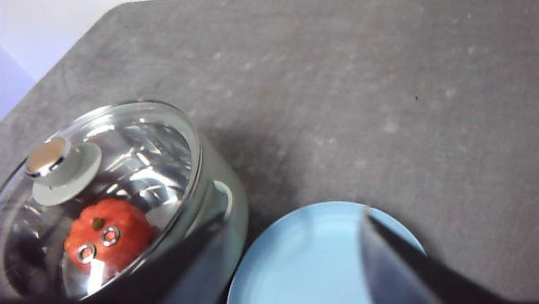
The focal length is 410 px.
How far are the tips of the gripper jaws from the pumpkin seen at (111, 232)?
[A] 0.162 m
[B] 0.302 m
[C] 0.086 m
[B]
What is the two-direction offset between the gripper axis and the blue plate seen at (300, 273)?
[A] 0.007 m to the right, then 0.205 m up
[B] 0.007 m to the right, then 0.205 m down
[B]
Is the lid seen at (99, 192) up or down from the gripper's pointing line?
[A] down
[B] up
[A]
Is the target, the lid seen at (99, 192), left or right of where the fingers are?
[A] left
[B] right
[A]
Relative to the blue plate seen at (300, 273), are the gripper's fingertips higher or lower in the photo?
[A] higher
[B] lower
[A]
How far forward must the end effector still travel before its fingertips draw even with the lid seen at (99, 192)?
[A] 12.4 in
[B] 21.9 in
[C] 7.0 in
[A]
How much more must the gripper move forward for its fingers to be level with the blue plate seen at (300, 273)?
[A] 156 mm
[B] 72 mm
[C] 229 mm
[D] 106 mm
[C]
